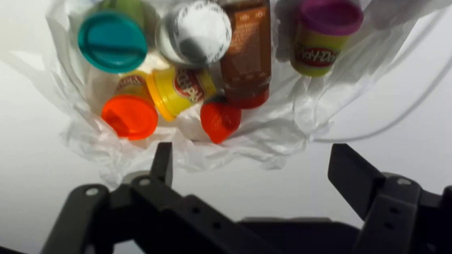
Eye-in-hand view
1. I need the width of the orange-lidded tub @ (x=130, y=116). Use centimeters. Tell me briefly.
The estimated width of the orange-lidded tub @ (x=130, y=116) is 4.7 cm.
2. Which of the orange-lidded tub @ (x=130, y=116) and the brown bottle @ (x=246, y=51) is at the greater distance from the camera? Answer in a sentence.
Of the orange-lidded tub @ (x=130, y=116) and the brown bottle @ (x=246, y=51), the one with the larger depth is the orange-lidded tub.
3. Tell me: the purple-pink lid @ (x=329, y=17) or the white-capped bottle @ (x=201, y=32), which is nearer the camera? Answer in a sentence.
Checking the purple-pink lid @ (x=329, y=17) against the white-capped bottle @ (x=201, y=32), the one with less depth is the white-capped bottle.
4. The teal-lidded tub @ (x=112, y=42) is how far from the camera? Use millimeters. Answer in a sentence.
The distance from the camera to the teal-lidded tub @ (x=112, y=42) is 222 mm.
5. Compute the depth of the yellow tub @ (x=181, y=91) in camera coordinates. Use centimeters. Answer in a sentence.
From the viewpoint of this photo, the yellow tub @ (x=181, y=91) is 26.7 cm away.
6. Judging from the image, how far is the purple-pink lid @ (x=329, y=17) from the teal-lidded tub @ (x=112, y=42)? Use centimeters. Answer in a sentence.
Measured in 3D, the distance from the purple-pink lid @ (x=329, y=17) to the teal-lidded tub @ (x=112, y=42) is 17.1 cm.
